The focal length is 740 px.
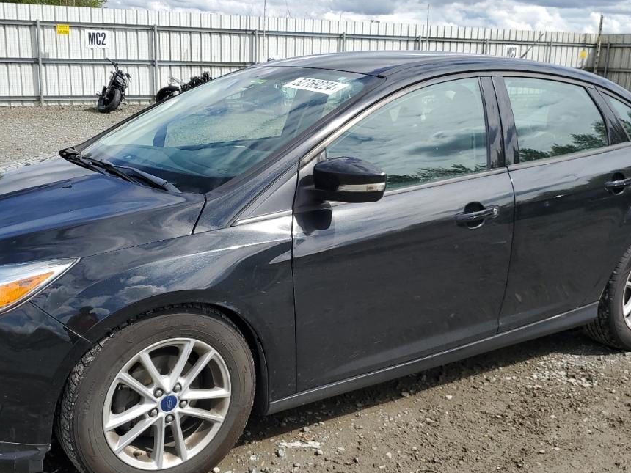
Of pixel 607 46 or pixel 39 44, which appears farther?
pixel 607 46

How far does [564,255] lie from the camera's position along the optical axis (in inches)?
151

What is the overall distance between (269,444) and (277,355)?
1.82 feet

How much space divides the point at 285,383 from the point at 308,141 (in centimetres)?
101

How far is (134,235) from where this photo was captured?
2.65m

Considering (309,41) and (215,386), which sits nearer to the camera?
(215,386)

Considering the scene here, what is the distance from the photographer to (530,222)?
3619 millimetres

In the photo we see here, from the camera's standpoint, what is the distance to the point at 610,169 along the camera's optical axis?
4.00 meters

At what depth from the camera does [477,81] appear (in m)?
3.66

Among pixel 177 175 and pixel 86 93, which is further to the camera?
pixel 86 93

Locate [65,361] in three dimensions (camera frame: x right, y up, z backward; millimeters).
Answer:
(-854, -429, -2468)

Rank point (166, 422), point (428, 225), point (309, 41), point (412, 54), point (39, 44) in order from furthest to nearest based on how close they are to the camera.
1. point (309, 41)
2. point (39, 44)
3. point (412, 54)
4. point (428, 225)
5. point (166, 422)

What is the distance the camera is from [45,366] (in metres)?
2.44

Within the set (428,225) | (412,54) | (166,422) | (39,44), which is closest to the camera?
(166,422)

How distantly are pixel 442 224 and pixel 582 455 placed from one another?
1.19 metres

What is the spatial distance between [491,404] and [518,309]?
50 cm

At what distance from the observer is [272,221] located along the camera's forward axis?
2.89 metres

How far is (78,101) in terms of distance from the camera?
2078cm

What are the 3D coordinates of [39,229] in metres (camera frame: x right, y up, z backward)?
(-1.01, 0.03, -2.65)

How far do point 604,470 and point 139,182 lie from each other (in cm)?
232

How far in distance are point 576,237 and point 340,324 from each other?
58.5 inches

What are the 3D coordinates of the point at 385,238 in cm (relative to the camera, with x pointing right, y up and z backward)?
(29, -1, -314)

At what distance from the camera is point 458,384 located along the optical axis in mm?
3959
